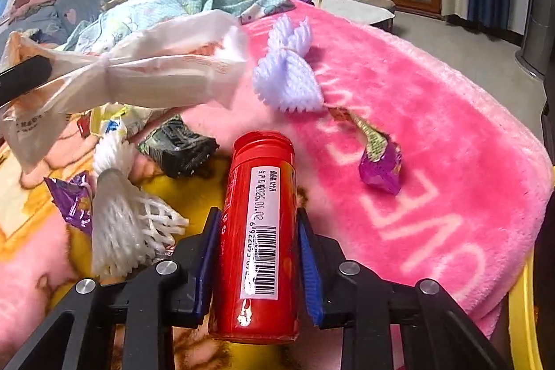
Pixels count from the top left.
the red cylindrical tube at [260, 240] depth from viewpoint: 9 cm.
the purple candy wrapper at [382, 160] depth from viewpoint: 15 cm.
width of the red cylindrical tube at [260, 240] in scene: 3 cm.
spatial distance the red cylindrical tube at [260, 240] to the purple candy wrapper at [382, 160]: 9 cm.
